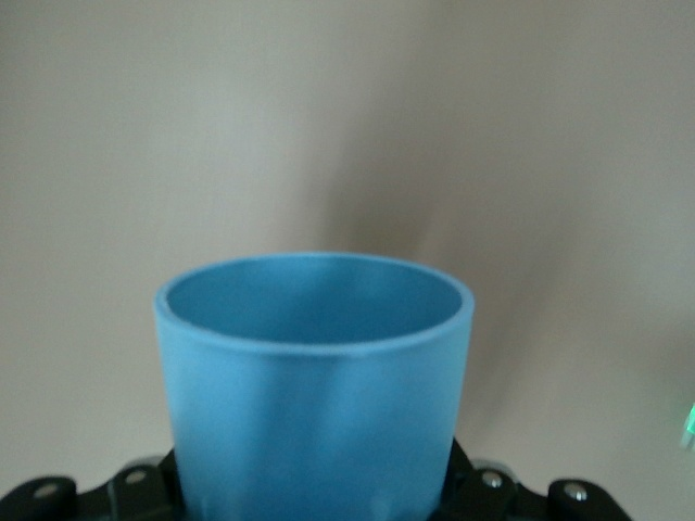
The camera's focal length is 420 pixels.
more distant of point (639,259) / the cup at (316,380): point (639,259)
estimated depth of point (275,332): 6 inches
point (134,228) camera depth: 15 inches
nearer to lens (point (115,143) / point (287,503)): point (287,503)
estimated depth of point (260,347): 3 inches
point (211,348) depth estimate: 3 inches
